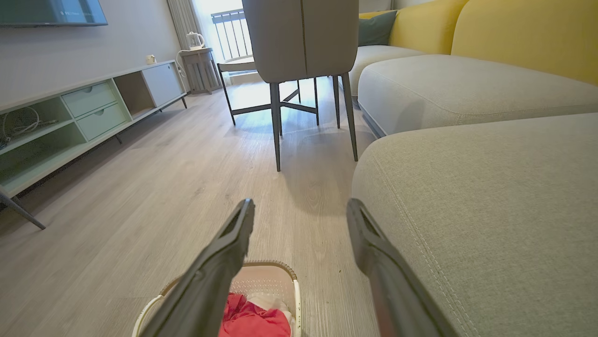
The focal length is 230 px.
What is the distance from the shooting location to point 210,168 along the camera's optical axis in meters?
1.291

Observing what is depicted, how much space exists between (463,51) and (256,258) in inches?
69.93

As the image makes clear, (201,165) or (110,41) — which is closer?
(201,165)

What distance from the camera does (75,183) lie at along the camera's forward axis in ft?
4.659

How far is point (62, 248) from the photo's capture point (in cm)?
89.5

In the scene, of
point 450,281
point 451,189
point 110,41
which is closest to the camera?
point 450,281

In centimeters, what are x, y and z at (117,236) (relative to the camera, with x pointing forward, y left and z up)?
(90.9, 72.7, -28.6)

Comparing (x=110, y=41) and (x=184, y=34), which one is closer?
(x=110, y=41)

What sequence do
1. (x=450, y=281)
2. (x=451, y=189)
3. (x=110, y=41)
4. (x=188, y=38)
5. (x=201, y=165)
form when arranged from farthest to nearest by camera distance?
(x=188, y=38) → (x=110, y=41) → (x=201, y=165) → (x=451, y=189) → (x=450, y=281)

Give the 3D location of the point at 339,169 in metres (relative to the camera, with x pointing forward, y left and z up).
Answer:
(1.079, -0.194, -0.018)

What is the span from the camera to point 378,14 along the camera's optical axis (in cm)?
239.3

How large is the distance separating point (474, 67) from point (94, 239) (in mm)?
1716

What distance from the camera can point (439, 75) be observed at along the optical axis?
36.13 inches

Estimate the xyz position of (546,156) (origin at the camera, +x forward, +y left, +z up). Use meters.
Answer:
(0.339, -0.380, 0.014)

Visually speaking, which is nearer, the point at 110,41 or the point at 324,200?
the point at 324,200

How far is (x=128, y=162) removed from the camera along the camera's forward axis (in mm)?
1571

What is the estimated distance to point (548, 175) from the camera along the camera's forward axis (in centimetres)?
30.8

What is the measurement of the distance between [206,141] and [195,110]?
108.2 cm

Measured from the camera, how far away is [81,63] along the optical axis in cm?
169.9

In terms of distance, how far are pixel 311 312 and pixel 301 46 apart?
2.873 ft

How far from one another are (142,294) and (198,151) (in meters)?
1.020

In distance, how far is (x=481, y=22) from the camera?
1.325m

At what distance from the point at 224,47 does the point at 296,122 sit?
1.965 metres
